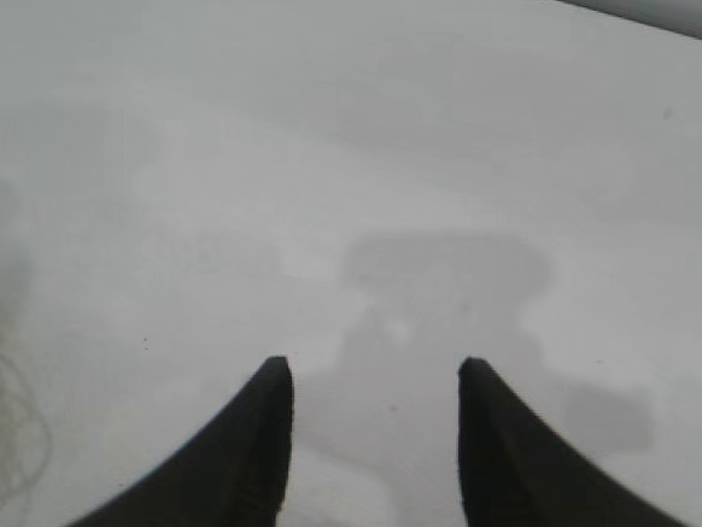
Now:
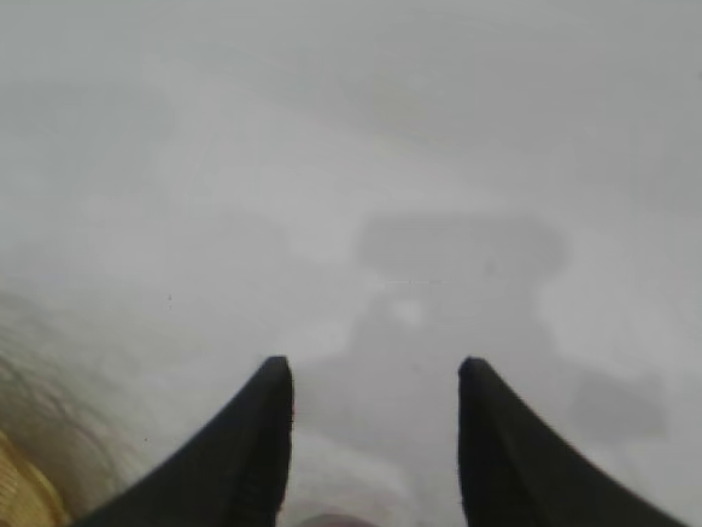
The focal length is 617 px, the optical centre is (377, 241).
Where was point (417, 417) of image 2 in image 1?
[409, 434]
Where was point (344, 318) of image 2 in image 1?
[334, 335]
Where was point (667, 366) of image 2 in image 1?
[656, 377]
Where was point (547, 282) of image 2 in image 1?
[535, 296]
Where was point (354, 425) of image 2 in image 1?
[344, 442]
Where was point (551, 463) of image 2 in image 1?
on the gripper
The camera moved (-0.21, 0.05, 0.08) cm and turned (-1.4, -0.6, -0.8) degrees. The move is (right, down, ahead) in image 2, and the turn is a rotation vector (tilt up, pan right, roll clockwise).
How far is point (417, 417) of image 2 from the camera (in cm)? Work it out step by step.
Same point in image 1: (409, 434)
Lens distortion: small
With the camera's turn undone = (409, 434) rotated by (1.4, 0.6, 0.8) degrees = (413, 418)
Parallax in x = 413 - 417 = -4 px, too small to triangulate
Depth by eye ≈ 27.1 cm
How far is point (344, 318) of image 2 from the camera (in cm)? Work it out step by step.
Same point in image 1: (334, 335)
Lens distortion: small
With the camera's turn undone = (334, 335) rotated by (1.4, 0.6, 0.8) degrees = (339, 319)
Parallax in x = 339 - 344 = -5 px, too small to triangulate
Depth by eye ≈ 28.1 cm
